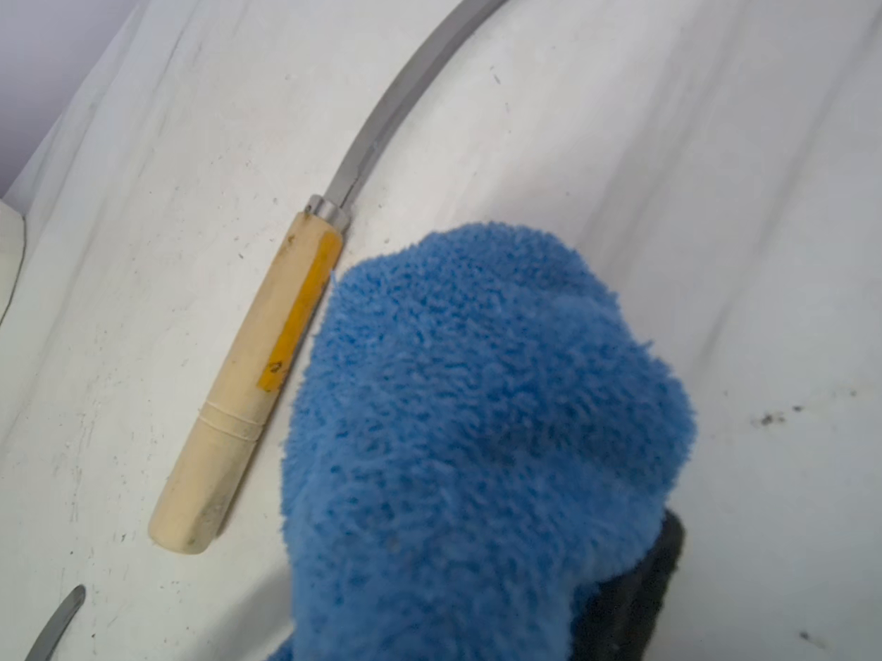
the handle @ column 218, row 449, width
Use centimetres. 2.4 centimetres
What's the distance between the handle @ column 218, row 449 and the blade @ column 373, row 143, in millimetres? 128 millimetres
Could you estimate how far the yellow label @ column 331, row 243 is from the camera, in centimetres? 18.5 centimetres
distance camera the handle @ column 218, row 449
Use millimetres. 175 millimetres
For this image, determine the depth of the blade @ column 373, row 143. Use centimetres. 19.4 centimetres
